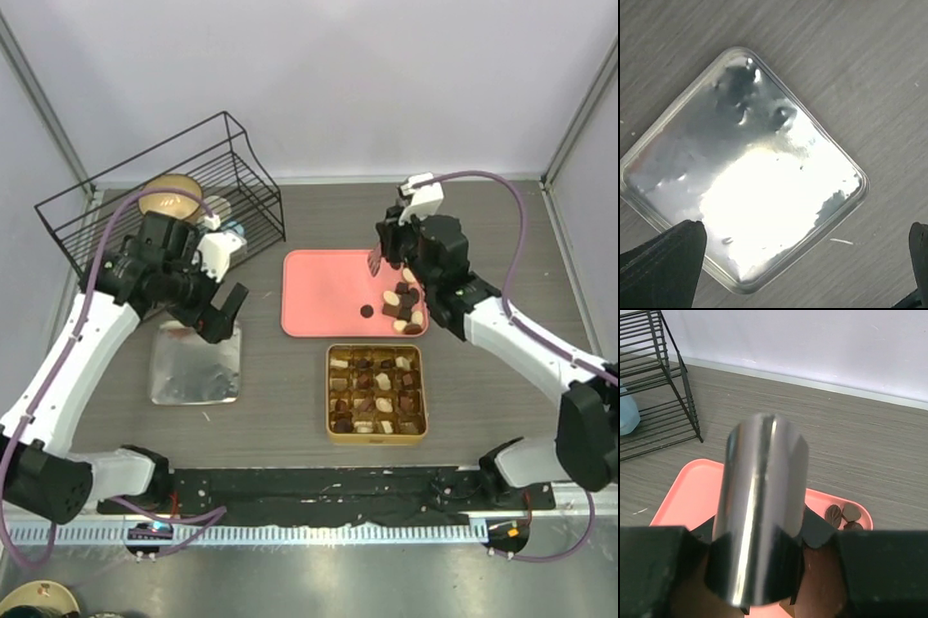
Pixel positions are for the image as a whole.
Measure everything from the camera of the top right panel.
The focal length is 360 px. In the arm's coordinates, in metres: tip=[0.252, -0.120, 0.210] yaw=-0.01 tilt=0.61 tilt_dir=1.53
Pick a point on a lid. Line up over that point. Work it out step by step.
Lid: at (741, 169)
Spot straight below the gripper: (803, 149)
Offset right in the image ≈ -0.060 m
Offset up in the image ≈ -0.019 m
Image right, in the arm's axes = (cos(yaw), sin(yaw)) = (cos(-0.01), sin(-0.01)) = (1.000, -0.010)
Image up, in the arm's axes = (-sin(yaw), cos(yaw)) = (0.010, 1.000)
Move = offset right × image right + offset up × image up = -0.060 × (1.000, -0.010) + (-0.019) × (0.010, 1.000) = (-0.060, -0.018) m
Target = tip + move = (0.252, -0.120) + (-0.060, -0.018) = (0.192, -0.138) m
Distance to move = √((-0.060)² + (-0.018)²) = 0.063 m
Lined up to begin with (within 0.02 m)? 0.063 ≥ 0.02, so no
